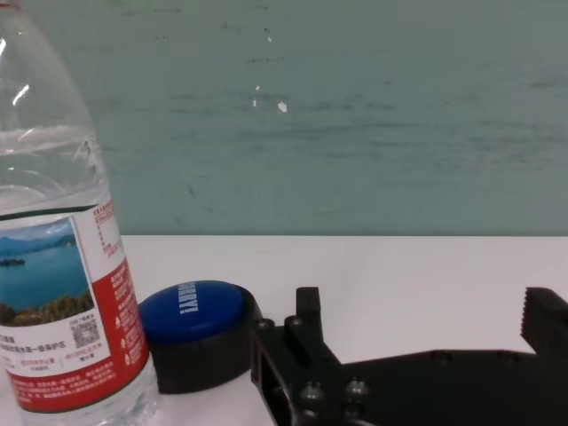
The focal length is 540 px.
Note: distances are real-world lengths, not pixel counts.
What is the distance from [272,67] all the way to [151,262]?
8.15 inches

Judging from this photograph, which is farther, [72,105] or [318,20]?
[72,105]

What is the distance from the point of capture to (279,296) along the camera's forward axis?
1.318 feet

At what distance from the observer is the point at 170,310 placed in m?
0.313

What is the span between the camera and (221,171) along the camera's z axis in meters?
0.523

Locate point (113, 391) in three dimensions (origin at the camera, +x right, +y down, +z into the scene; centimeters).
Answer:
(-8.0, 7.7, 24.2)

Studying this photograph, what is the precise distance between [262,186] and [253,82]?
97 millimetres

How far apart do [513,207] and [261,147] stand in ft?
0.749

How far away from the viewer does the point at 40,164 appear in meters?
0.211

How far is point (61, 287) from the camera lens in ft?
0.722

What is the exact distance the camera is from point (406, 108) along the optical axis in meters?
0.455

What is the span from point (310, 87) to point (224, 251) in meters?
0.168

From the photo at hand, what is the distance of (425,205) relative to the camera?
18.87 inches

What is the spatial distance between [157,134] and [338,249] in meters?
0.212

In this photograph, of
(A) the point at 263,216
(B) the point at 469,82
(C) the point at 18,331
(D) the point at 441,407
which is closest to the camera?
(D) the point at 441,407

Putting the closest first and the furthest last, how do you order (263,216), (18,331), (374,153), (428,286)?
1. (18,331)
2. (428,286)
3. (374,153)
4. (263,216)

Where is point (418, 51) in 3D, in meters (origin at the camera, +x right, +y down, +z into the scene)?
(0.102, -0.136, 0.438)

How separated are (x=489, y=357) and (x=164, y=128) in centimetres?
45.3

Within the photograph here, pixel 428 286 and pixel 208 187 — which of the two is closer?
pixel 428 286

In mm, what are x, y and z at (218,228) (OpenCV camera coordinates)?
(-75, 8, 546)

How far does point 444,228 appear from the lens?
0.482 m

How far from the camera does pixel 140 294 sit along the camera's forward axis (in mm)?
432

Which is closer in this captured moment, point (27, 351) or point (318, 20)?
point (27, 351)
